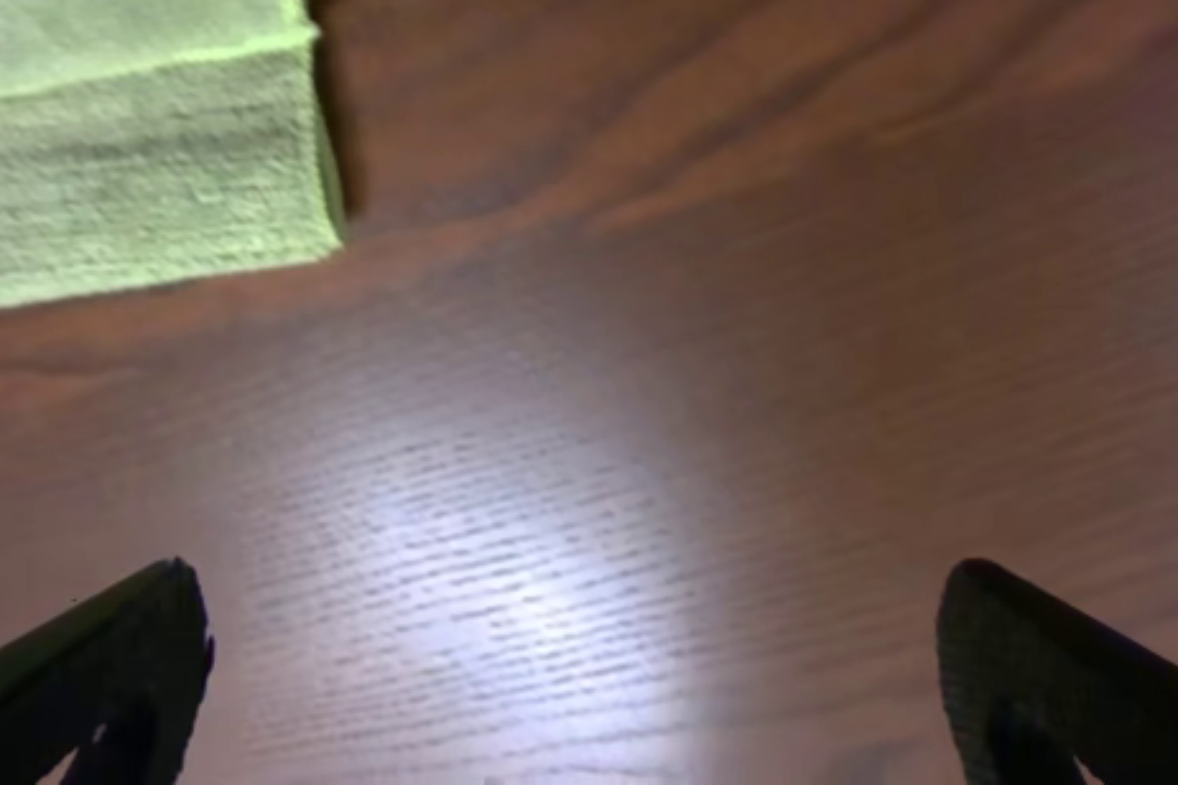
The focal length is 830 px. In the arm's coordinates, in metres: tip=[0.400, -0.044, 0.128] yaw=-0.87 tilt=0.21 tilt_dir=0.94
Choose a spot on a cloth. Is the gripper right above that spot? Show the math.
Cloth: at (36, 118)
Going straight down, the gripper lands at: (586, 336)
Offset right in the image ≈ -0.150 m
Offset up in the image ≈ 0.058 m
Image right, in the arm's axes = (cos(yaw), sin(yaw)) = (cos(-0.87), sin(-0.87)) = (0.645, -0.764)
Image up, in the arm's axes = (-sin(yaw), cos(yaw)) = (0.764, 0.645)
Move = offset right · image right + offset up · image up = -0.150 · (0.645, -0.764) + 0.058 · (0.764, 0.645) = (-0.052, 0.152) m
New position = tip + move = (0.400, -0.044) + (-0.052, 0.152) = (0.348, 0.108) m
Length of the move = √((-0.052)² + 0.152²) = 0.161 m
Lined up (within 0.02 m)? 0.161 ≥ 0.02, so no
